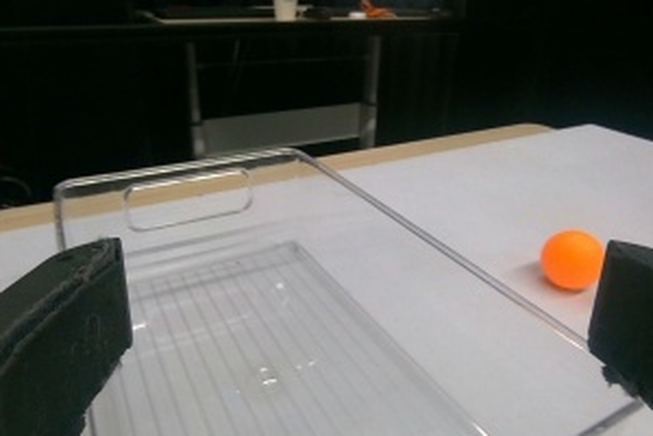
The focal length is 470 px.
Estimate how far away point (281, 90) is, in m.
2.123
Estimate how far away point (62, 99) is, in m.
1.400
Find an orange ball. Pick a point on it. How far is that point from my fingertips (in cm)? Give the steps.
Where the fingertips would meet: at (358, 256), depth ~ 11.4 cm
Orange ball: at (573, 249), depth ~ 31.4 cm
Forward = object depth - fingertip depth = 31.4 - 11.4 = 20.0 cm
Right of the fingertips ~ 16.1 cm
Down from the fingertips ~ 0.9 cm
Total distance = sqrt(forward**2 + right**2 + down**2) = sqrt(20.0**2 + 16.1**2 + 0.9**2) = 25.7 cm
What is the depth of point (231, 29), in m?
1.240
